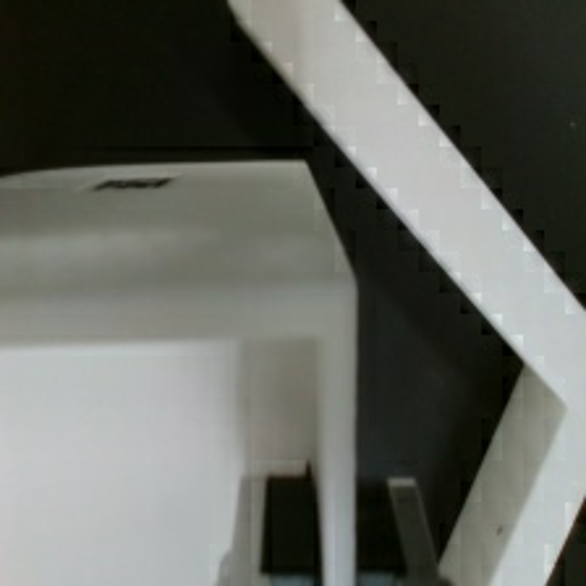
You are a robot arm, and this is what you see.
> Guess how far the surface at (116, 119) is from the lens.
about 16.6 centimeters
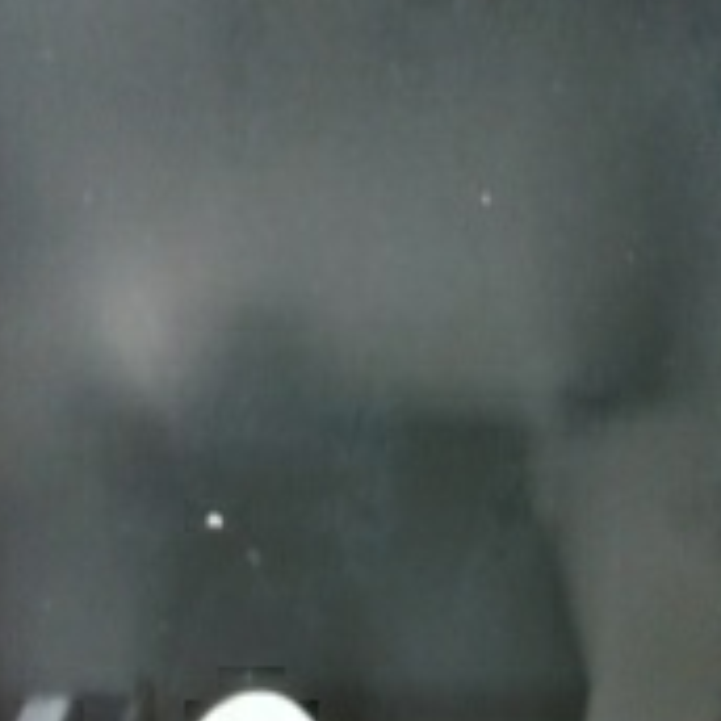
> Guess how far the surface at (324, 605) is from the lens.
about 10.3 centimeters
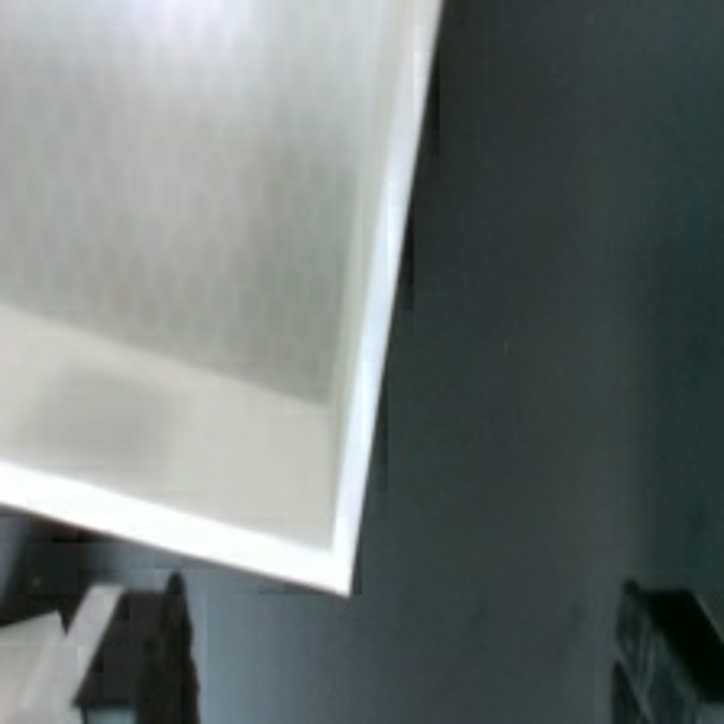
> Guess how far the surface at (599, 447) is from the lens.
about 14.5 centimeters
